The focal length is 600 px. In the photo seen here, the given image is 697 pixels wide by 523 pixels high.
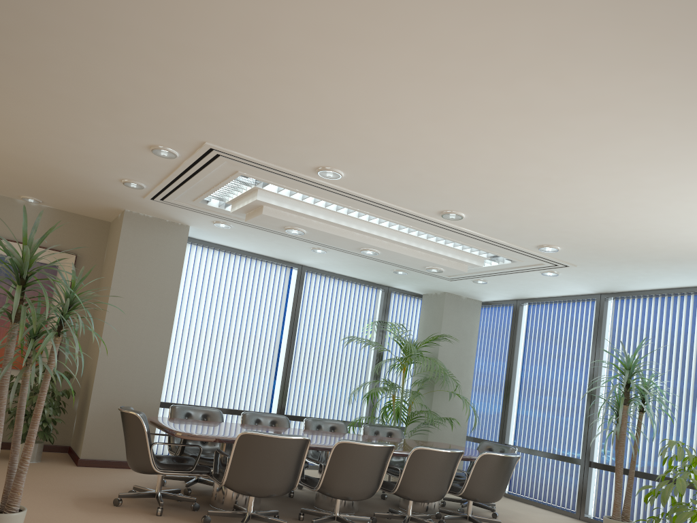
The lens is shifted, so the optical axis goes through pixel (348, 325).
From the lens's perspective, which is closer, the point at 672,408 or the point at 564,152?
the point at 564,152

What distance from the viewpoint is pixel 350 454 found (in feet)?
17.2

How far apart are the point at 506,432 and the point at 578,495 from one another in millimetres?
1544

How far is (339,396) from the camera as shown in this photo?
9.53 meters

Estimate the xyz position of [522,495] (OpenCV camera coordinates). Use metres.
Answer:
(2.60, 2.54, 8.96)

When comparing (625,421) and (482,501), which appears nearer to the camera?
(482,501)

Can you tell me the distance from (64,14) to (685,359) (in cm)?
718

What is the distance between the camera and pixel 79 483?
6007 millimetres

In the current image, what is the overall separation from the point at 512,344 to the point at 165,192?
5.77m

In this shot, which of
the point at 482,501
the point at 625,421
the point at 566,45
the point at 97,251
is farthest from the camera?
the point at 97,251

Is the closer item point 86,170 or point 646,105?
point 646,105

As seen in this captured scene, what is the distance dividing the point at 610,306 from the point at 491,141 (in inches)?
200

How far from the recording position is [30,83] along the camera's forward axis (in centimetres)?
405

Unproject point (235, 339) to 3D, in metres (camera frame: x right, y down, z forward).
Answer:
(-1.63, 0.20, 8.64)

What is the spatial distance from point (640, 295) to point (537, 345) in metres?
1.84

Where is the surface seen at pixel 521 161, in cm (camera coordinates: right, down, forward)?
(122, -115, 423)

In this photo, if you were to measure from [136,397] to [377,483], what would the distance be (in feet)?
10.9

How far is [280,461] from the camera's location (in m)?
4.94

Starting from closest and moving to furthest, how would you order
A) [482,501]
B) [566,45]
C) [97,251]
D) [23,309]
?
[566,45]
[23,309]
[482,501]
[97,251]

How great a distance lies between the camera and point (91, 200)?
6966 mm

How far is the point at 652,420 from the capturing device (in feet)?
22.6

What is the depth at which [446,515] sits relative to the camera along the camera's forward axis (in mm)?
6325

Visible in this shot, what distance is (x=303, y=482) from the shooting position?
556cm
